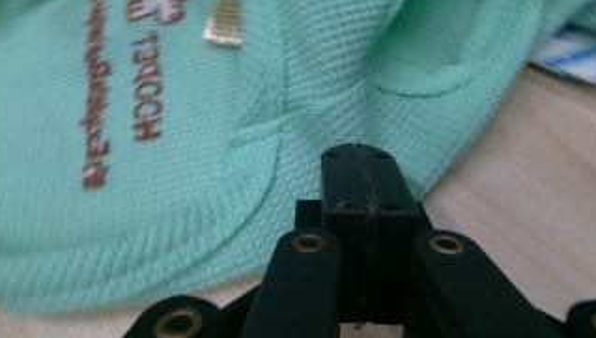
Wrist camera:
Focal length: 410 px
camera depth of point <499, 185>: 4.4 in
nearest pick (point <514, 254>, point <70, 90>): point <514, 254>
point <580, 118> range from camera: 4.6 in
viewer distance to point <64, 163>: 4.3 in
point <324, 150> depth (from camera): 3.8 in
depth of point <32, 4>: 5.9 in
